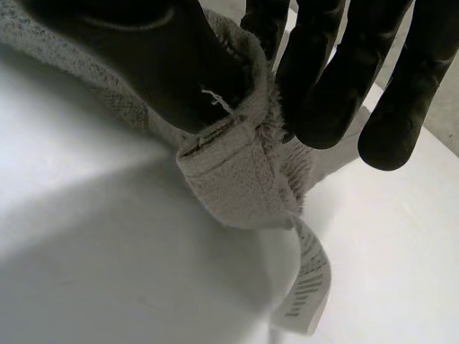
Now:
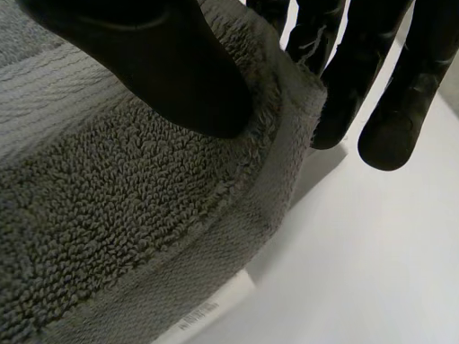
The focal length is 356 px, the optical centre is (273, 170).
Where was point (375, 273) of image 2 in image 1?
[455, 302]
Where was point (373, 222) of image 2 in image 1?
[434, 252]
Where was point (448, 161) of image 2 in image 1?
out of view
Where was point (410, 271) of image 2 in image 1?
out of view
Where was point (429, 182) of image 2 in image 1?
[456, 210]
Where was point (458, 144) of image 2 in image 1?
out of view
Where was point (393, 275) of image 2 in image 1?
out of view
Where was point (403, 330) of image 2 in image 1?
out of view
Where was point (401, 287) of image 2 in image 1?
out of view
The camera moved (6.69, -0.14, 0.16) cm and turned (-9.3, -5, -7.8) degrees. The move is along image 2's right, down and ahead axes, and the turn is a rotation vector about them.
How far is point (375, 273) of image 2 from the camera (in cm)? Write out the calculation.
In image 1: (455, 302)
Lens distortion: small
Corrected for the turn = (455, 302) rotated by (9.3, 5, 7.8) degrees = (469, 269)
Parallax in x = 469 - 375 = 94 px
Pixels from centre = 469 - 273 = 196 px
Depth = (focal length * move right - pixels from centre * move ahead) / parallax = (356 * 6.69 - 196 * 0.16) / 94 = (2381.64 - 31.36) / 94 = 2350.28 / 94 = 25.0 cm
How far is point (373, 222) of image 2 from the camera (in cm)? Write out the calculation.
In image 1: (434, 252)
Lens distortion: small
Corrected for the turn = (434, 252) rotated by (9.3, 5, 7.8) degrees = (458, 218)
Parallax in x = 458 - 373 = 85 px
Pixels from centre = 458 - 273 = 185 px
Depth = (focal length * move right - pixels from centre * move ahead) / parallax = (356 * 6.69 - 185 * 0.16) / 85 = (2381.64 - 29.6) / 85 = 2352.04 / 85 = 27.7 cm
